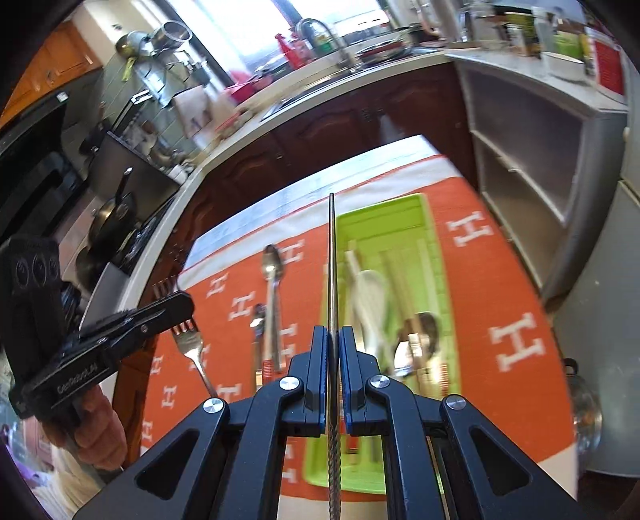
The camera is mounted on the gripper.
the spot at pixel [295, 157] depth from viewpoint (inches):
35.5
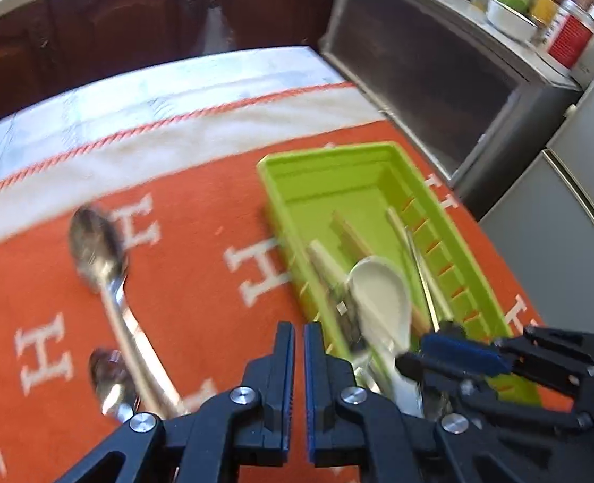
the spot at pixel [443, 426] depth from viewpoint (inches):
2.5
